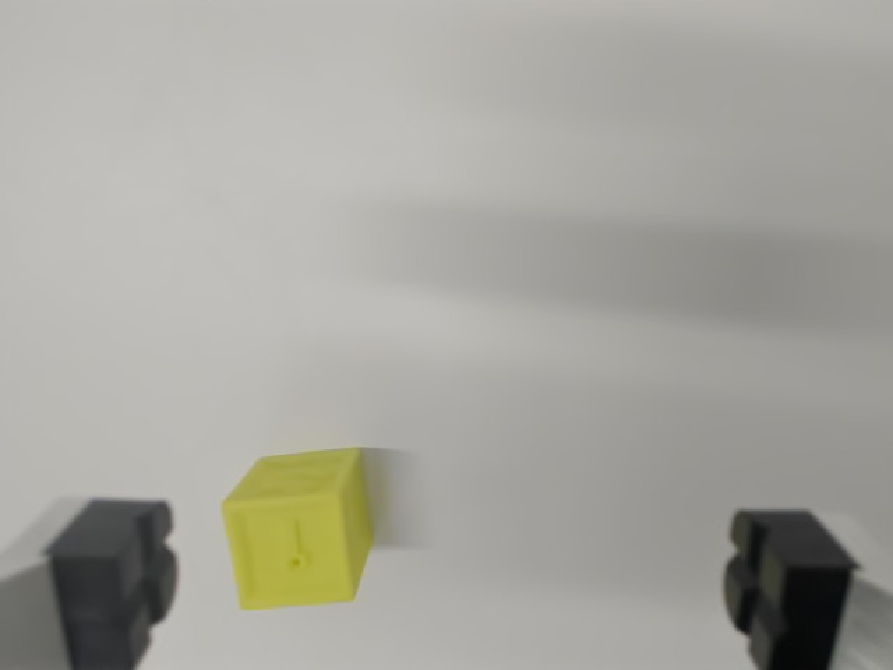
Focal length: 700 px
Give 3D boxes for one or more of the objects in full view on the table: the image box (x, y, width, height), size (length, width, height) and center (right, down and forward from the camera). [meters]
- yellow cube: [223, 448, 150, 161]; [0.058, 0.058, 0.051]; [-0.069, 0.091, 0.347] m

